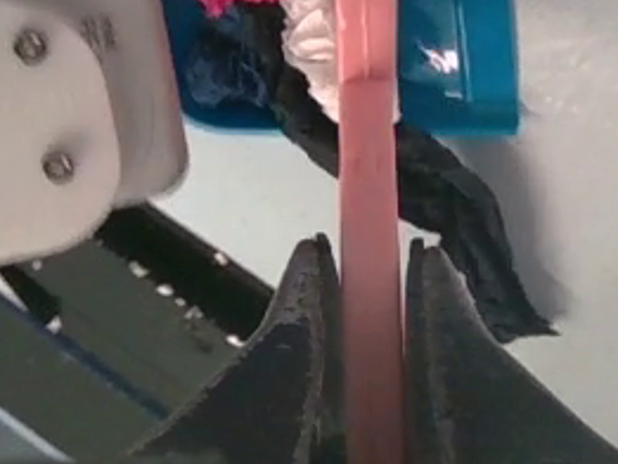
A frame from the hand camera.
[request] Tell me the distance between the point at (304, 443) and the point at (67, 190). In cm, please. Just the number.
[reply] 9.5
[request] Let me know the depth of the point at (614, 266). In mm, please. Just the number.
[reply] 308
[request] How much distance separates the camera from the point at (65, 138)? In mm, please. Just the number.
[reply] 163
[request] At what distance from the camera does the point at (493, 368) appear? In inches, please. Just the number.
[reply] 3.9
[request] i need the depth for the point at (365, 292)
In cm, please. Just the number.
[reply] 11.3
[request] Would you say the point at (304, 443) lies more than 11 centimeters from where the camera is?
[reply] No
